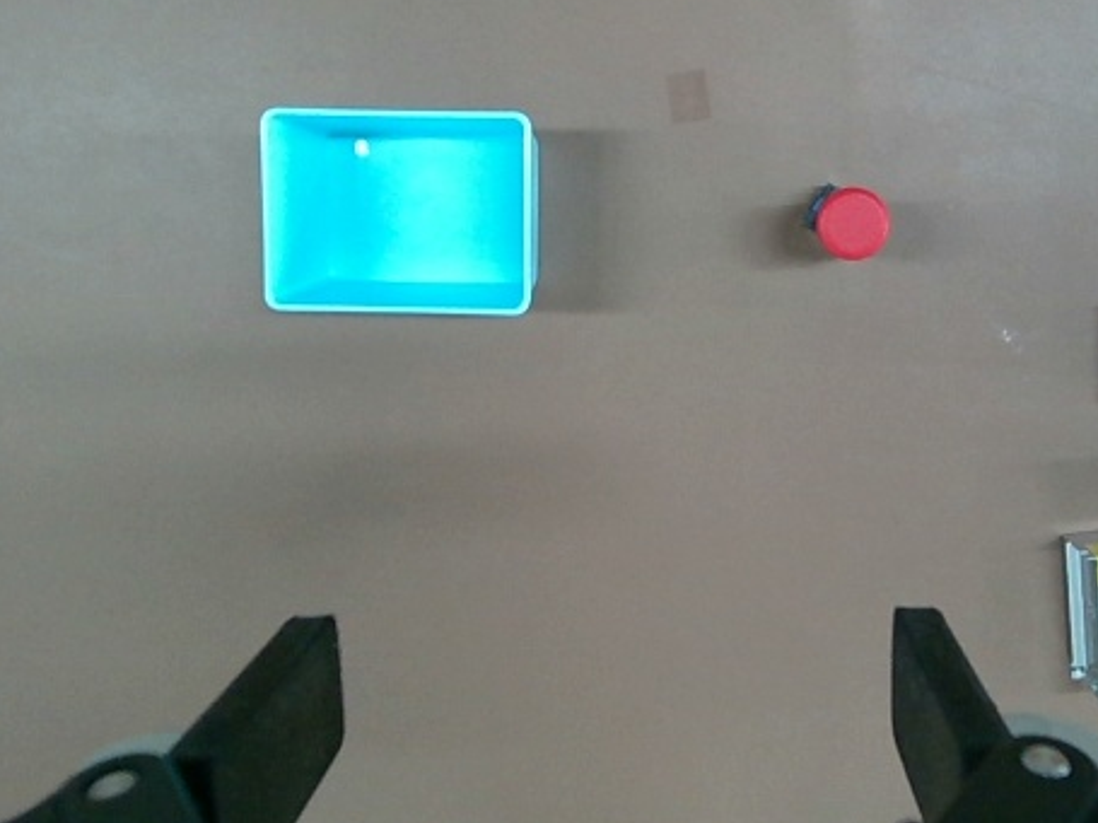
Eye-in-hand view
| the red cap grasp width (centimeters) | 3.8 |
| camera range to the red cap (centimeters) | 49.4 |
